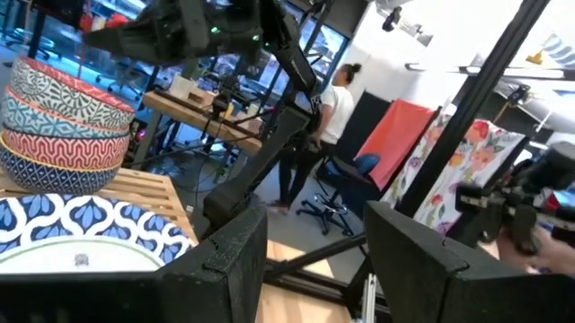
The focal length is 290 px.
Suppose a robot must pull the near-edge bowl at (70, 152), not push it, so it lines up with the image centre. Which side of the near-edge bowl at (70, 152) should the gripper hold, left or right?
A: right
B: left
A
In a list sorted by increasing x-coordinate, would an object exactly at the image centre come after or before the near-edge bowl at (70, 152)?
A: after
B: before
A
